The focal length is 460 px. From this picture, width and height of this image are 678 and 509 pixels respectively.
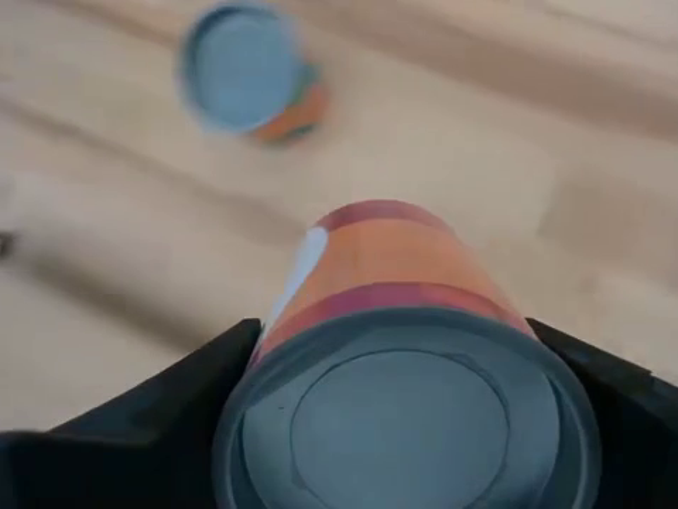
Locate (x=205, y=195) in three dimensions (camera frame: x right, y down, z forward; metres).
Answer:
(-0.088, -0.039, 0.305)

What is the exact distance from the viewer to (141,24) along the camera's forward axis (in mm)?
307

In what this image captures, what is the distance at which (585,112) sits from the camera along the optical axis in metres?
0.25

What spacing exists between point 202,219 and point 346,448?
24.8cm

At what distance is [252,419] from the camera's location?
0.264 feet

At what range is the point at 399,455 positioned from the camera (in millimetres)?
84

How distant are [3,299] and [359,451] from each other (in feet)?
1.00

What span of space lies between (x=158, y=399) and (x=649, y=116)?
281 mm

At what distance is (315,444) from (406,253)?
41 mm

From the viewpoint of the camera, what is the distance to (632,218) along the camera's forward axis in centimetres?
25.0

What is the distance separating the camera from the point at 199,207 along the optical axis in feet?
1.01

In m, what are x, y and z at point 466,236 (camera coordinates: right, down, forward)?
(0.076, -0.010, 0.269)

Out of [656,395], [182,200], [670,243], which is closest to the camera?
[656,395]

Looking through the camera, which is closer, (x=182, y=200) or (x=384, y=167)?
(x=384, y=167)

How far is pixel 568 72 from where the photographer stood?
251mm

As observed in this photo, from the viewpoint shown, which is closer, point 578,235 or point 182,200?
point 578,235

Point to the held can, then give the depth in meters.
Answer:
(401,382), 0.080 meters

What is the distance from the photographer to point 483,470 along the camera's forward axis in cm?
8.5
